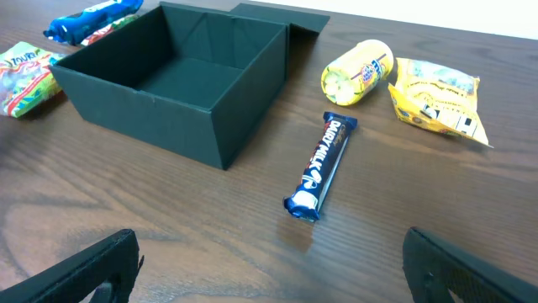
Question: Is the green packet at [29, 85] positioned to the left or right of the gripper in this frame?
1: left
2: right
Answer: 1: left

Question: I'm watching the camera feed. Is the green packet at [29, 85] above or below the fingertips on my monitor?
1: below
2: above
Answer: 2: above

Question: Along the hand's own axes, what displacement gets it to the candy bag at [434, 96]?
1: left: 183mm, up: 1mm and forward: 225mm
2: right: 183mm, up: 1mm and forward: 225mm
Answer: 2: right: 183mm, up: 1mm and forward: 225mm

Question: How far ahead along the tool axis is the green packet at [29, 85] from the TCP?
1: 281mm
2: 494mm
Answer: 1: 281mm

